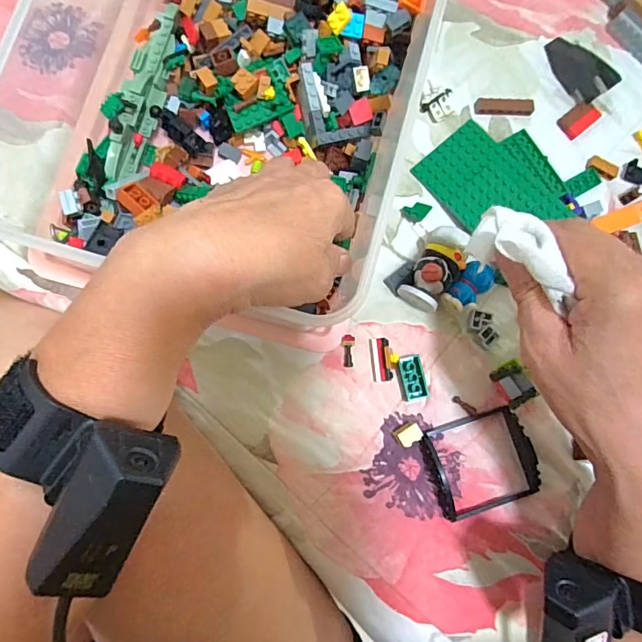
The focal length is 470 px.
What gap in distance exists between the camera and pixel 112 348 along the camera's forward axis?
182 mm

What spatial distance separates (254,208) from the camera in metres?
0.209

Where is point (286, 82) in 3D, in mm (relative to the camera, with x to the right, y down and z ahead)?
(-25, -173, 340)

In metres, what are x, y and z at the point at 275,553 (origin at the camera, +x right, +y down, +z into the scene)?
(-0.030, 0.155, 0.312)

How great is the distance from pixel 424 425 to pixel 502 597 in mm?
131

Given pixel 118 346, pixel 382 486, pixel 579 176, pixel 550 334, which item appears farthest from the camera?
pixel 579 176

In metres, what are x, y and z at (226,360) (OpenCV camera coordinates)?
(-0.068, 0.029, 0.338)

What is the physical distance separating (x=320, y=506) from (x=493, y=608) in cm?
14.3

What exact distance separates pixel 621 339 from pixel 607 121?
0.910 feet

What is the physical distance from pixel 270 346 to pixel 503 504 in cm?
20.3

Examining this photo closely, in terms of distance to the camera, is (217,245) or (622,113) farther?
(622,113)

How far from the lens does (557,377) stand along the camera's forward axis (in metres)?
0.230

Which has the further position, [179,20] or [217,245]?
[179,20]

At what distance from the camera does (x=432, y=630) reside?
327mm

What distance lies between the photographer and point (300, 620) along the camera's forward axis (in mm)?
321

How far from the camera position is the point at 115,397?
18.7 cm

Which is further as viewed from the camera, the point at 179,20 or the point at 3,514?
the point at 179,20

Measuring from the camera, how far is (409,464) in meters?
0.337

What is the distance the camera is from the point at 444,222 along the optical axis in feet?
1.199

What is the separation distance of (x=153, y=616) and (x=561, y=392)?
0.843 ft

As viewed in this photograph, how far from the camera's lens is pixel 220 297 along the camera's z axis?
0.191 m

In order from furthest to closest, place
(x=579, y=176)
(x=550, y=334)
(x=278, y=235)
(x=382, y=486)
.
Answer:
(x=579, y=176)
(x=382, y=486)
(x=550, y=334)
(x=278, y=235)

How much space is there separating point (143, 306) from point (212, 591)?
0.617ft
